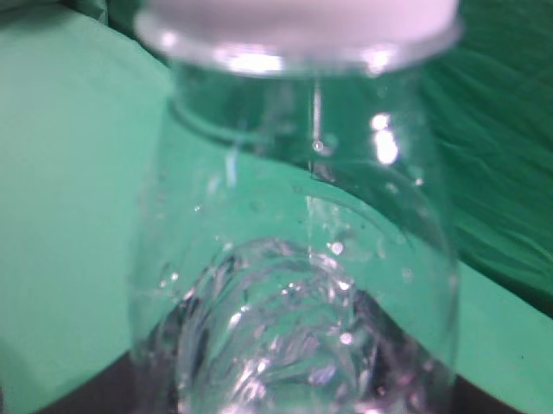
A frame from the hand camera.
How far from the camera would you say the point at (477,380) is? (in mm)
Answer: 337
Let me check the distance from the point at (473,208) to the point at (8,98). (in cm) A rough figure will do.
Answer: 51
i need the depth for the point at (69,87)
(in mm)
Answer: 505
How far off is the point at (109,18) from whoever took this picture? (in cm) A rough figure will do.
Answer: 64
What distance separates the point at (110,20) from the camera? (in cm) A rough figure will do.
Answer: 64
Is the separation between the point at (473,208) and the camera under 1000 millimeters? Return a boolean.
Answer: true
